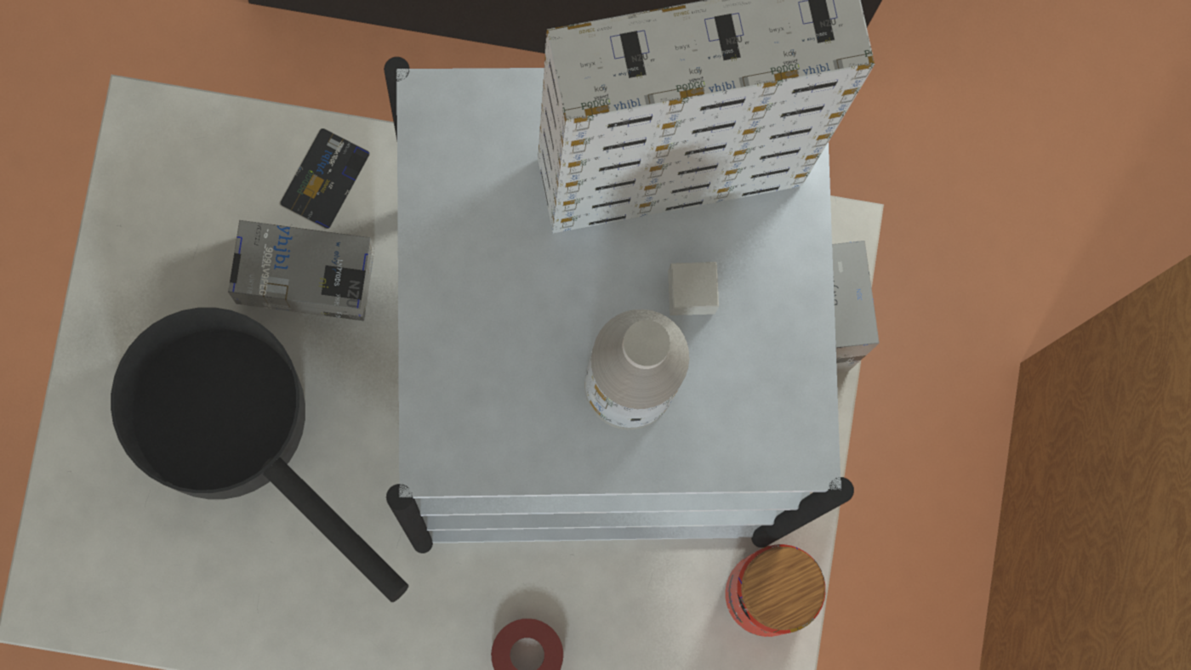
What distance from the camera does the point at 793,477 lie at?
1.638 metres

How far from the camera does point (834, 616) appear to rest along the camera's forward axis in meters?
2.904

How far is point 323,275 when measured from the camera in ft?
6.862

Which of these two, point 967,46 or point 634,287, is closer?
point 634,287

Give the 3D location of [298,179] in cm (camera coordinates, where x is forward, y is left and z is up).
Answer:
(217.1, 28.6, 14.9)

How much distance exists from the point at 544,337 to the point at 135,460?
54.7 cm

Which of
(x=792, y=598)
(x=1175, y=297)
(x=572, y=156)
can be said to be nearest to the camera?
(x=572, y=156)

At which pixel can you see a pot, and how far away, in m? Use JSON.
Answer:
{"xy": [225, 420], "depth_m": 2.129}

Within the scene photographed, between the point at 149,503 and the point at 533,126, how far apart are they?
660 millimetres

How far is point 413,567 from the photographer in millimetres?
2118

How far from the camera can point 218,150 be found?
7.130 feet

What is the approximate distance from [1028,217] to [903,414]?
315mm

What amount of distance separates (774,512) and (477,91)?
50.5 centimetres

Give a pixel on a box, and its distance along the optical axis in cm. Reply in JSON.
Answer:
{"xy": [301, 270], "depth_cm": 209.1}

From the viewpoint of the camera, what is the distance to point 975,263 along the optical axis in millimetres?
2985

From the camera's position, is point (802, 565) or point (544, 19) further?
point (544, 19)

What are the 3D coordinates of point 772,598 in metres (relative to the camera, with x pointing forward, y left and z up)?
(1.995, -0.156, -0.233)

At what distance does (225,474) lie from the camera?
2.121 m

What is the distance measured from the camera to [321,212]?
7.110 ft
